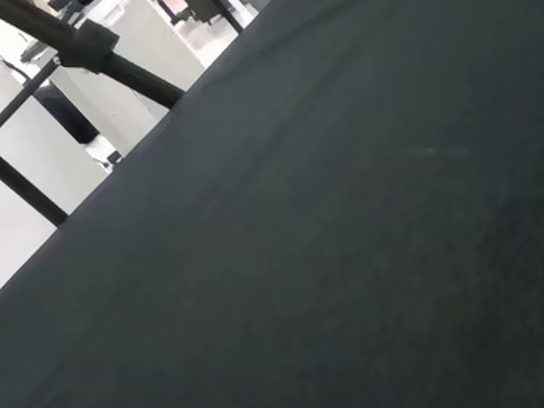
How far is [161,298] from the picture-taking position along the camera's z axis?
15.15 inches

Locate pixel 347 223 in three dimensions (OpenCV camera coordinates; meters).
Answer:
(0.025, 0.007, 0.311)

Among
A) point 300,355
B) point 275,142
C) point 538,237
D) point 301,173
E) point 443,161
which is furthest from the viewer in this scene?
point 275,142

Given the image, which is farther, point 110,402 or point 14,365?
point 14,365

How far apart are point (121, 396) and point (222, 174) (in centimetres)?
16.9

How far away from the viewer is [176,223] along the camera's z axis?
0.459m

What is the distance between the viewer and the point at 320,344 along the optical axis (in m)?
0.257

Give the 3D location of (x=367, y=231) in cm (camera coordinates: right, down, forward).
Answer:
(3.0, 0.9, 29.5)

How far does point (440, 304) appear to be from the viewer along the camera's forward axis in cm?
23.0

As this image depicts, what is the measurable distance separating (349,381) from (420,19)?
0.835 feet

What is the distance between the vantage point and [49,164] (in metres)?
2.809

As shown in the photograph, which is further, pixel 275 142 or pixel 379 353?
pixel 275 142

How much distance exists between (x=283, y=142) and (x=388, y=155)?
0.113 meters

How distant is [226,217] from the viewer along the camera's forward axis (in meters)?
0.409

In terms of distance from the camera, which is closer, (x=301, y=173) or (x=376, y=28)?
(x=301, y=173)

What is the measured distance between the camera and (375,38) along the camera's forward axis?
47.3 cm

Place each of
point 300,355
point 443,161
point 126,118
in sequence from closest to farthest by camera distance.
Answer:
point 300,355 → point 443,161 → point 126,118

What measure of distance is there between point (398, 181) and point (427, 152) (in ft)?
0.047

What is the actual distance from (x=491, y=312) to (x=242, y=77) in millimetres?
439

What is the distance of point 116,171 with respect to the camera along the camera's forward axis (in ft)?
2.230

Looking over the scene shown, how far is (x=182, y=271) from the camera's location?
0.391 m

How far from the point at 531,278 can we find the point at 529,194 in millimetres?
37

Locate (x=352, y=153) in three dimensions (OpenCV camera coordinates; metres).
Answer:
(0.031, -0.020, 0.362)
